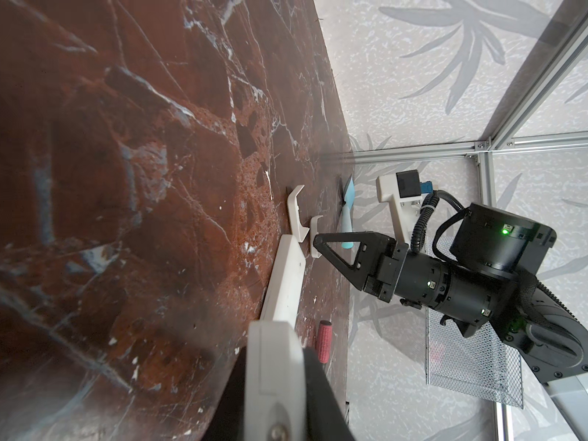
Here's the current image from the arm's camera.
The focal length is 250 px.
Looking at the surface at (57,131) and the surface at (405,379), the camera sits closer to the surface at (57,131).
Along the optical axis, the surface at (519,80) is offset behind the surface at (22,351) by 0.47 metres.
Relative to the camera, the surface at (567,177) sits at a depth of 0.69 metres.
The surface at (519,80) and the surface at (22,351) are 0.79 metres apart.
